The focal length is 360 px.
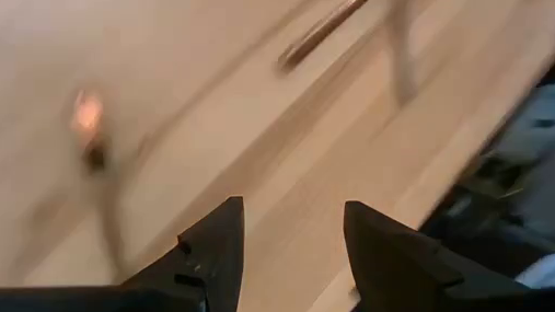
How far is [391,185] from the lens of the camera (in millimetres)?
304

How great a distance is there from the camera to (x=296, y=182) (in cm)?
24.7

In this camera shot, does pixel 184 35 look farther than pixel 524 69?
No

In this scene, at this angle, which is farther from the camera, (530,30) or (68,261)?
(530,30)

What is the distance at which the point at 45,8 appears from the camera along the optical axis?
0.150m

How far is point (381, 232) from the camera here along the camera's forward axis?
83mm

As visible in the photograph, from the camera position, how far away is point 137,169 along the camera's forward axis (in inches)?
7.31

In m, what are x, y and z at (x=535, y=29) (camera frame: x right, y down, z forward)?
(0.271, -0.134, 0.381)

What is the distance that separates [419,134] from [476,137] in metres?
0.092

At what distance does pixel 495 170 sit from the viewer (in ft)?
1.117

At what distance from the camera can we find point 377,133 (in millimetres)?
281

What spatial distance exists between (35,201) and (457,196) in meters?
0.342

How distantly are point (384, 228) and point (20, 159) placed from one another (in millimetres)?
161

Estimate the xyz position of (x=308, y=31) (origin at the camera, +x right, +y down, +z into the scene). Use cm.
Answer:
(1.9, -8.0, 22.7)

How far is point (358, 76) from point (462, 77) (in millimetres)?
132

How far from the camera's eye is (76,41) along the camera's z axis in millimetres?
159

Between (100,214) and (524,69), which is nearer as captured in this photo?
(100,214)

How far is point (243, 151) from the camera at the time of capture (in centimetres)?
21.9

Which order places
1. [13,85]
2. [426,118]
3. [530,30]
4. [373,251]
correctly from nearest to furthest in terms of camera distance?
[373,251] < [13,85] < [426,118] < [530,30]

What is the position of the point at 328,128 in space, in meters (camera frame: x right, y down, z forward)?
(0.036, -0.019, 0.253)

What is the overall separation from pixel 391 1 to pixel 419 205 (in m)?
0.181

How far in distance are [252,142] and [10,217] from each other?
13.1 centimetres

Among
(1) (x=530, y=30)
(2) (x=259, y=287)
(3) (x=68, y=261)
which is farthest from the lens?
(1) (x=530, y=30)
